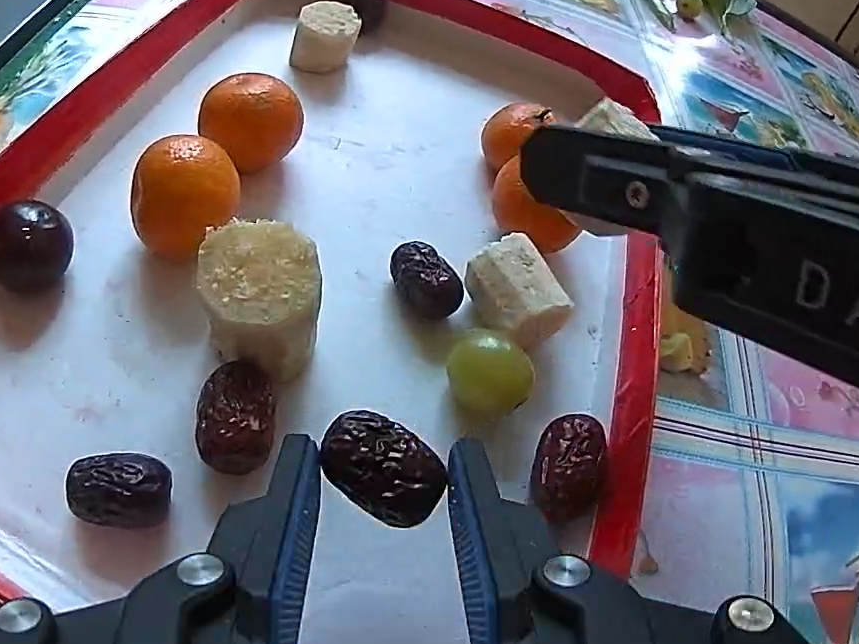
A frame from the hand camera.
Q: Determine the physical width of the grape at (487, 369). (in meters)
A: The grape at (487, 369): about 0.022 meters.
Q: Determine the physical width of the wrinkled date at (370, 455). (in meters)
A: The wrinkled date at (370, 455): about 0.018 meters.
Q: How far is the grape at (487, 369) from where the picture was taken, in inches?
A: Its depth is about 6.3 inches.
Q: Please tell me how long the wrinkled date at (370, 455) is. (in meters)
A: Probably 0.025 meters.
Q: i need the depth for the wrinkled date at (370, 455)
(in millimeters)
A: It's about 114 millimeters away.
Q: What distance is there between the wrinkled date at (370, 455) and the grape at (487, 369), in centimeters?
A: My estimate is 5.5 centimeters.
